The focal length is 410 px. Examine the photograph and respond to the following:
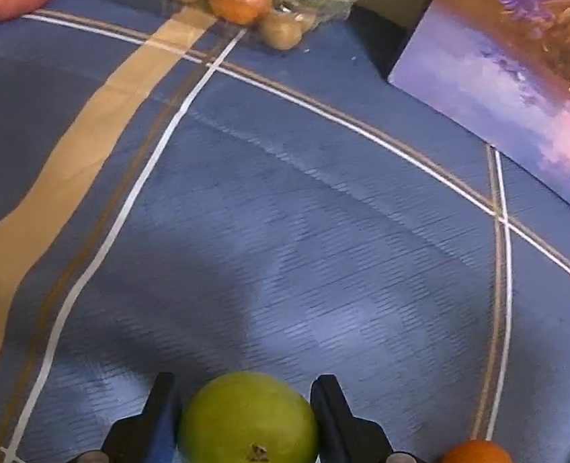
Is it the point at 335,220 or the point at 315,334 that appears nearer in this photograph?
the point at 315,334

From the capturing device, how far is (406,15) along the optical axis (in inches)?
12.44

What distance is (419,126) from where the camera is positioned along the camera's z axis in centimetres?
25.5

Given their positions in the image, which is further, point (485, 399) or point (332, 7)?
point (332, 7)

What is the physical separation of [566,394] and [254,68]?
0.275 meters

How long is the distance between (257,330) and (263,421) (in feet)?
0.259

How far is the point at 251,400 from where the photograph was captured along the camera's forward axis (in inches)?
3.24

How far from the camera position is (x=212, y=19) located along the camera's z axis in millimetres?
244

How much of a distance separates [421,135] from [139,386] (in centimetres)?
21.7

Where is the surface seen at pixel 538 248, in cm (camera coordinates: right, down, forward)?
(17.5, 0.7, 24.5)

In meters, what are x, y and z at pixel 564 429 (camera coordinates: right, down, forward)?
(0.177, 0.113, 0.189)

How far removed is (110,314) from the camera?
14.2 centimetres

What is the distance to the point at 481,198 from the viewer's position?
243 mm

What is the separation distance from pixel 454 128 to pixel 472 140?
0.055 feet

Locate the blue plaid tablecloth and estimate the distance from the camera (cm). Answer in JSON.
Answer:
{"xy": [302, 238], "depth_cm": 18.4}

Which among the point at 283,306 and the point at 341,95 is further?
the point at 341,95

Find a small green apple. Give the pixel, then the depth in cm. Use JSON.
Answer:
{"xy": [249, 439], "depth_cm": 7.8}

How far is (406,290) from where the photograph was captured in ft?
0.624

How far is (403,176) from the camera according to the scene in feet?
0.738
